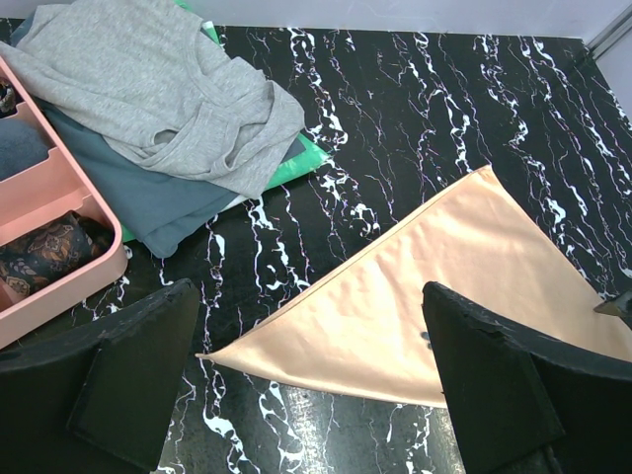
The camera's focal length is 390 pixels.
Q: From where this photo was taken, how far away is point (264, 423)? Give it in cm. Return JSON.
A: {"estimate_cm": 38.2}
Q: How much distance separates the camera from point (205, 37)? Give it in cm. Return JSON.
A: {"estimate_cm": 46.5}
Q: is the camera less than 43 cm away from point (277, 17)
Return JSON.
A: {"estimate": false}
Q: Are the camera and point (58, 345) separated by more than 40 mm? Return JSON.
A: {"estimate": true}
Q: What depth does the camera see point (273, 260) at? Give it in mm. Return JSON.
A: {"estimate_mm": 446}
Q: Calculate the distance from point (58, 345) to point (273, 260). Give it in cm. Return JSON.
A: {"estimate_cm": 36.5}
